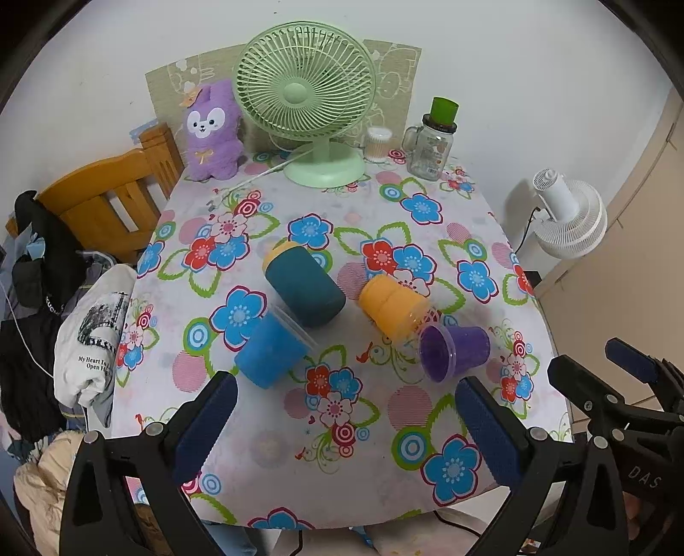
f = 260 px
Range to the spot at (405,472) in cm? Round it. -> 26 cm
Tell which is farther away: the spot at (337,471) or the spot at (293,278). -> the spot at (293,278)
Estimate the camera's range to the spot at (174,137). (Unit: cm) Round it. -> 45 cm
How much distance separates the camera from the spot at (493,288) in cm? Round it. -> 39 cm
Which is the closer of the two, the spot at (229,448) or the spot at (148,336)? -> the spot at (229,448)
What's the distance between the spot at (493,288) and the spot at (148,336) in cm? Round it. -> 56 cm
